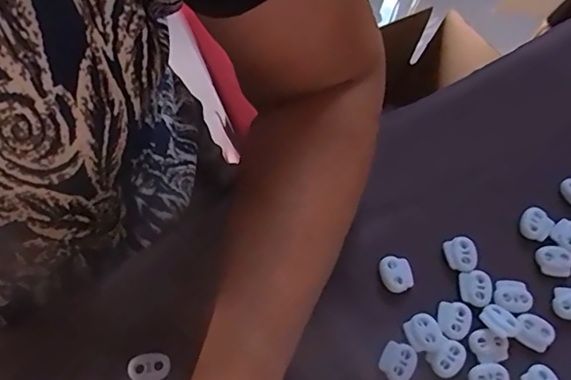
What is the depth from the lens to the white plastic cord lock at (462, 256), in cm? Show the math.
Edges: (460, 236), (460, 272)
Physical size across the line of sight ≈ 2.2 cm
Size in pixels = 272 − 236 = 36 px
Focal length ≈ 520 px
Depth = focal length × physical size / size in pixels = 520 × 2.2 / 36 = 31.8 cm
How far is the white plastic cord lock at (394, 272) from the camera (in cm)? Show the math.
Edges: (395, 256), (395, 293)
Physical size across the line of sight ≈ 2.3 cm
Size in pixels = 293 − 256 = 37 px
Depth = focal length × physical size / size in pixels = 520 × 2.3 / 37 = 32.3 cm
